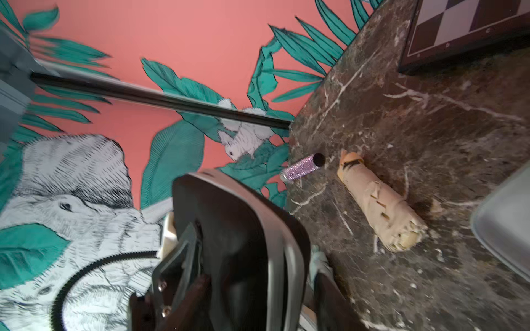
Along the gripper's pointing direction, would the tan umbrella at (378, 203) lie beyond a 0.3 m advance? True or false? -> false
Is the microphone at (304, 168) right of the gripper or left of it? Reply in plain English. -> Looks like right.
How far is the tan umbrella at (378, 203) displaced sideways from the gripper fingers? Reply in plain English. -> Should be 0.152 m right.
